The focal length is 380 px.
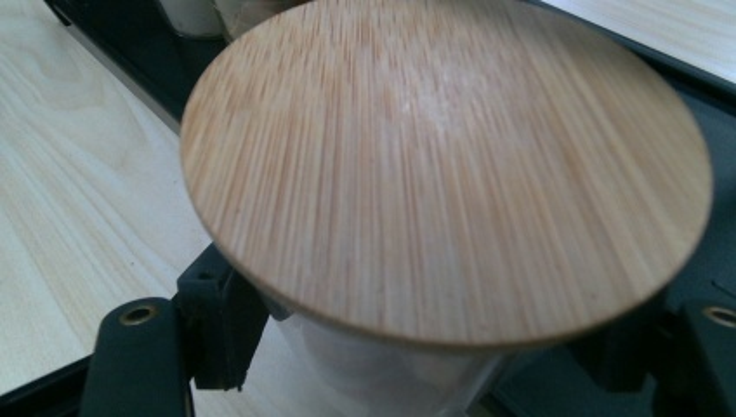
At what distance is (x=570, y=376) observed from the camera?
0.418 ft

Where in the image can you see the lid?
[446, 164]

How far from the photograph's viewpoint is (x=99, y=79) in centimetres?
22.4

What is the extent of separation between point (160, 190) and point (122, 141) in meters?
0.043

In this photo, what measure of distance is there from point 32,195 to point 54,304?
0.210 ft

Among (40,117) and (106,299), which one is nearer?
(106,299)

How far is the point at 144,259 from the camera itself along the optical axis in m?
0.163

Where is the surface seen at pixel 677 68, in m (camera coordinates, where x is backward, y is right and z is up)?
(-0.200, 0.165, 0.074)

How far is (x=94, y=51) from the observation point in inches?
9.20

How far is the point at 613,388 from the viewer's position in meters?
0.069

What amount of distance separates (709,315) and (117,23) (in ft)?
1.007

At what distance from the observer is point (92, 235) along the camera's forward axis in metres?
0.170

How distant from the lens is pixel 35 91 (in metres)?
0.220

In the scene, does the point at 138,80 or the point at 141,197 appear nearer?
the point at 141,197

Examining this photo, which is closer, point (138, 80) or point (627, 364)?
point (627, 364)

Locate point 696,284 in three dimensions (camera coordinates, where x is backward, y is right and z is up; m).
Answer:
(-0.139, 0.122, -0.028)

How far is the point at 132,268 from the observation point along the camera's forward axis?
6.35 inches

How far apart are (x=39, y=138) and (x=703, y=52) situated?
0.388 m
